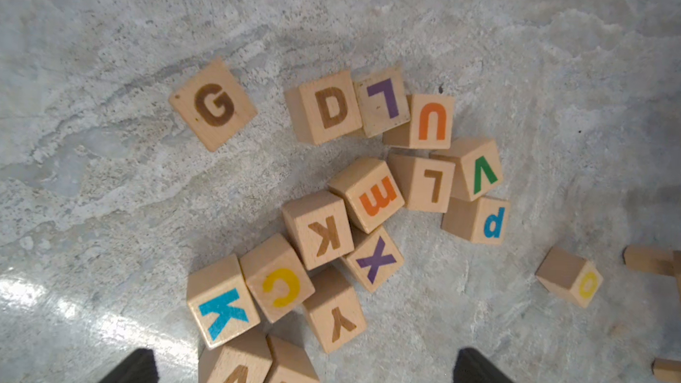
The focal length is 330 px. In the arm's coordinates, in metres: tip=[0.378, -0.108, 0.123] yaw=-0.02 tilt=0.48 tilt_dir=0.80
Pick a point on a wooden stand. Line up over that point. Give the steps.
Wooden stand: pixel (650, 256)
Where the gripper would land: (250, 250)
Gap right in the image ≈ 0.370 m
Gap up in the image ≈ -0.046 m
Image right, in the arm's axes = (cos(yaw), sin(yaw)) = (cos(-0.02), sin(-0.02)) = (1.000, -0.020)
Image up, in the arm's axes = (-sin(yaw), cos(yaw)) = (0.020, 1.000)
Move = gap right · image right + gap up · image up = 0.370 · (1.000, -0.020) + (-0.046) · (0.020, 1.000) = (0.369, -0.053) m
Goal = tip + move = (0.378, -0.108) + (0.369, -0.053) = (0.747, -0.161) m
Distance to move = √(0.369² + (-0.053)²) = 0.373 m
Lined up before the move (within 0.02 m)? 0.373 ≥ 0.02, so no
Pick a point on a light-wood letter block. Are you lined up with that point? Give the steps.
Light-wood letter block: pixel (292, 380)
Where the gripper would land: (250, 250)
Gap right in the image ≈ 0.019 m
Gap up in the image ≈ -0.069 m
Image right, in the arm's axes = (cos(yaw), sin(yaw)) = (cos(-0.02), sin(-0.02)) = (1.000, -0.020)
Image up, in the arm's axes = (-sin(yaw), cos(yaw)) = (0.020, 1.000)
Move = gap right · image right + gap up · image up = 0.019 · (1.000, -0.020) + (-0.069) · (0.020, 1.000) = (0.018, -0.069) m
Goal = tip + move = (0.378, -0.108) + (0.018, -0.069) = (0.396, -0.177) m
Distance to move = √(0.018² + (-0.069)²) = 0.071 m
Lined up (within 0.02 m)? 0.071 ≥ 0.02, so no
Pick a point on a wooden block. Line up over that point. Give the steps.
Wooden block: pixel (211, 102)
Where the gripper would land: (250, 250)
Gap right in the image ≈ -0.019 m
Gap up in the image ≈ 0.075 m
Image right, in the arm's axes = (cos(yaw), sin(yaw)) = (cos(-0.02), sin(-0.02)) = (1.000, -0.020)
Image up, in the arm's axes = (-sin(yaw), cos(yaw)) = (0.020, 1.000)
Move = gap right · image right + gap up · image up = -0.019 · (1.000, -0.020) + 0.075 · (0.020, 1.000) = (-0.017, 0.075) m
Goal = tip + move = (0.378, -0.108) + (-0.017, 0.075) = (0.361, -0.033) m
Distance to move = √((-0.017)² + 0.075²) = 0.077 m
Lined up before the move (within 0.02 m)? 0.077 ≥ 0.02, so no
